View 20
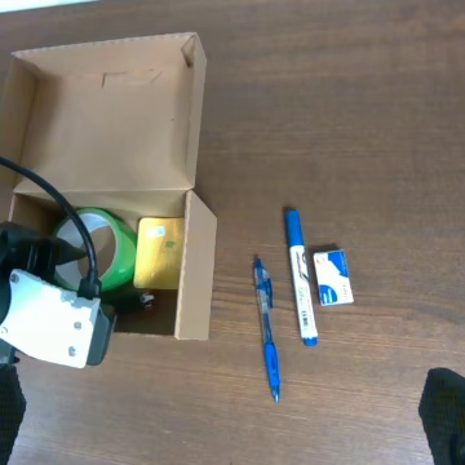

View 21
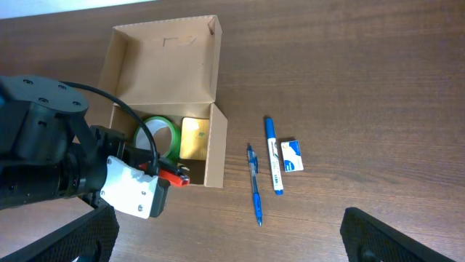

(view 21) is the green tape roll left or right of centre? left
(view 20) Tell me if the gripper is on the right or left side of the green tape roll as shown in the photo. right
